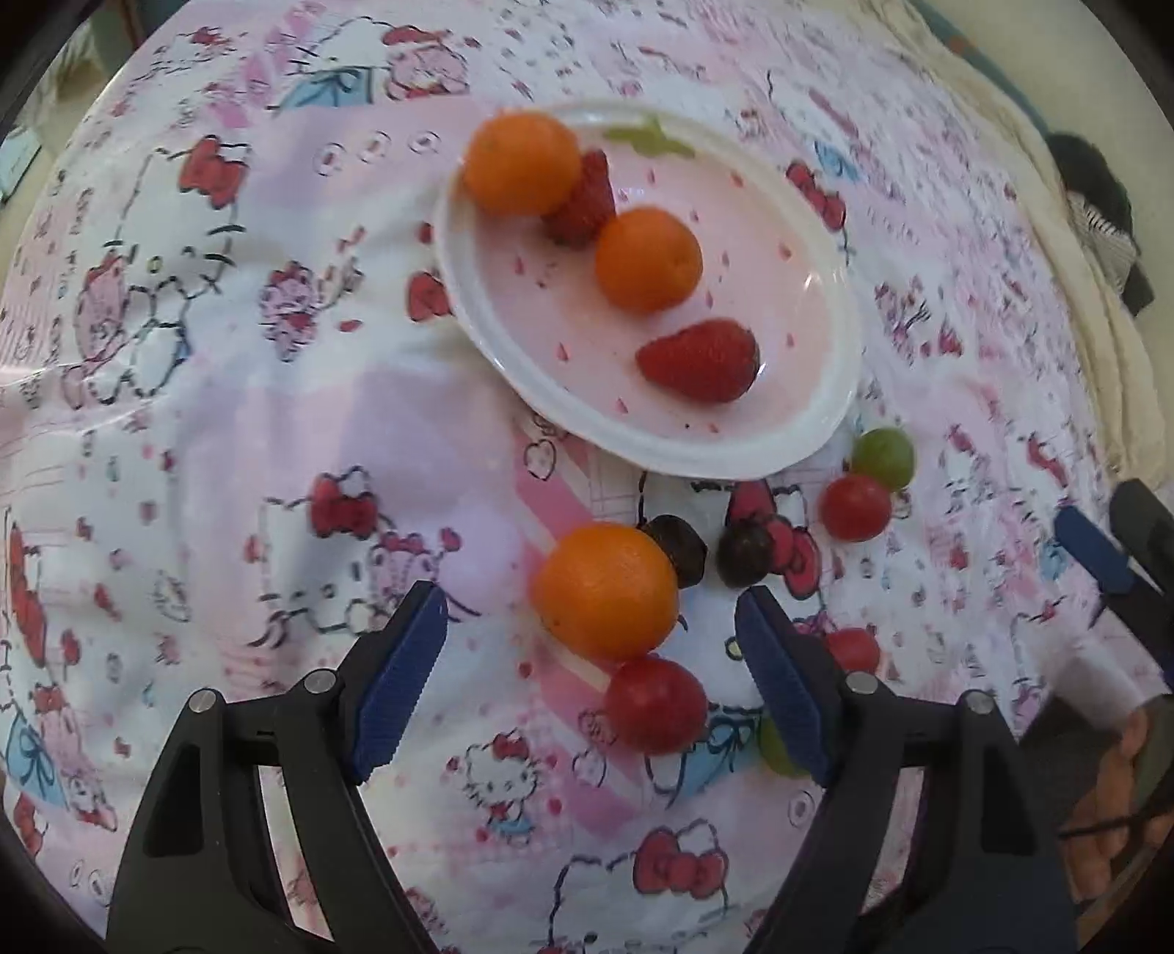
Scanning the photo from its right edge to its left, does the centre come after or before the pink cartoon-print cloth at (254, 428)?
Answer: Before.
With pixel x increasing to the right, is the pink cartoon-print cloth at (254, 428)'s x-coordinate minus the image centre's x negative or positive?
Answer: Negative.
